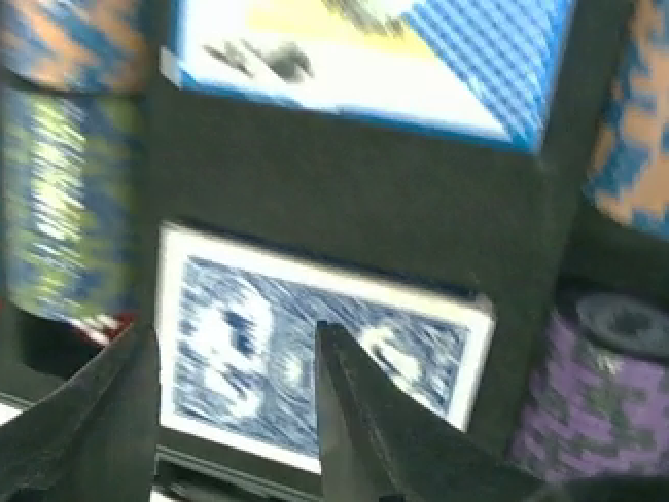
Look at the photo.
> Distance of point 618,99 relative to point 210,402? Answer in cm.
13.7cm.
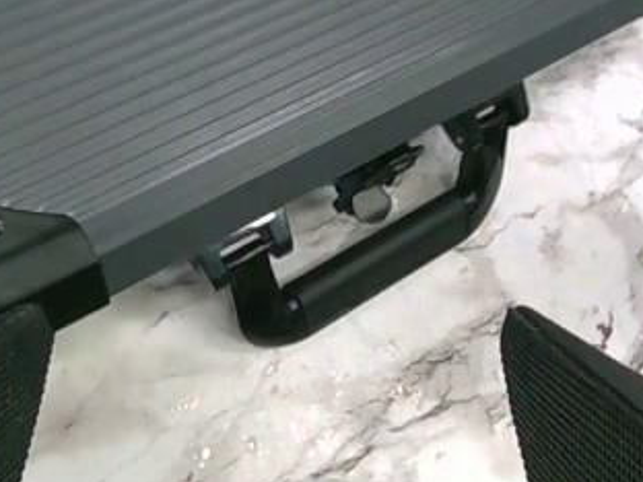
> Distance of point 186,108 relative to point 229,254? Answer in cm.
7.4cm.
